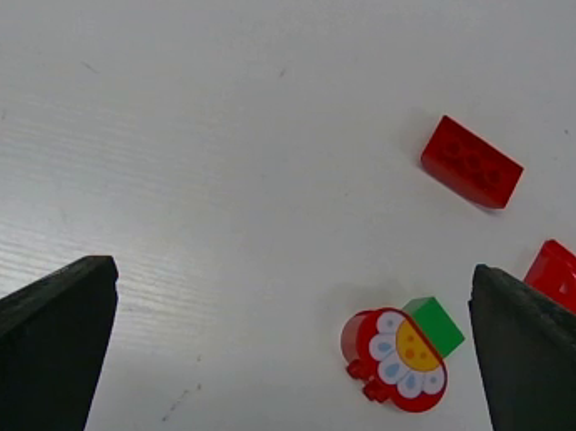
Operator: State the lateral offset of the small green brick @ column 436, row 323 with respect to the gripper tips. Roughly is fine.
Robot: Looks like 3 in to the right.
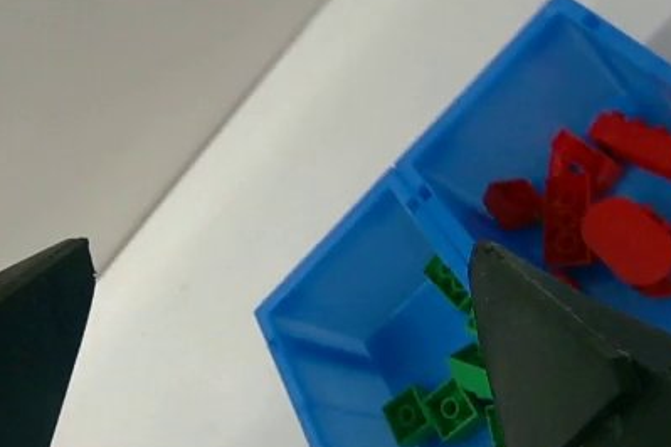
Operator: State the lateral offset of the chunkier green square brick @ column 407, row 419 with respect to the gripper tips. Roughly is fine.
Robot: Looks like 3 in to the right.
